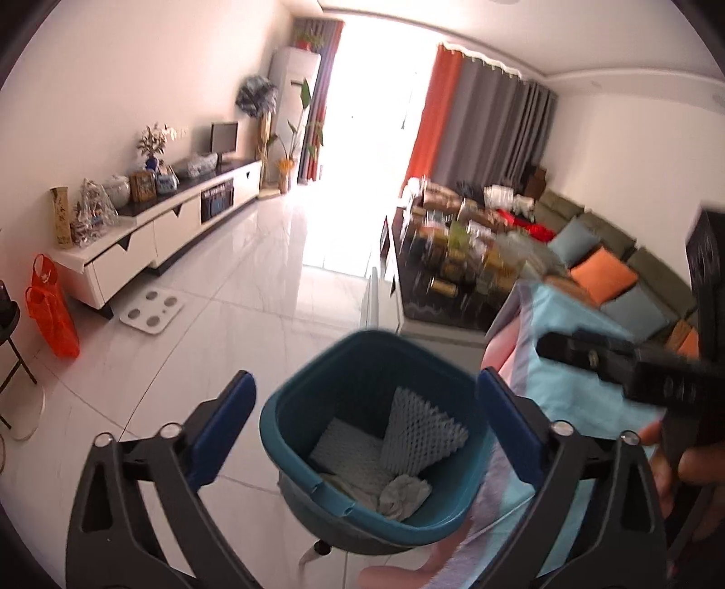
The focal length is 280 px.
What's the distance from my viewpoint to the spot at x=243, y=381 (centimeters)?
9.4

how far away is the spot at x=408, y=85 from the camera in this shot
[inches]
112.1

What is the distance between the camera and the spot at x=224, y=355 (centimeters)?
96.7

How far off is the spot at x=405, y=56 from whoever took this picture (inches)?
102.3

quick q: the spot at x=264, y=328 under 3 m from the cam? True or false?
True.

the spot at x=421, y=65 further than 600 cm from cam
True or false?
False.

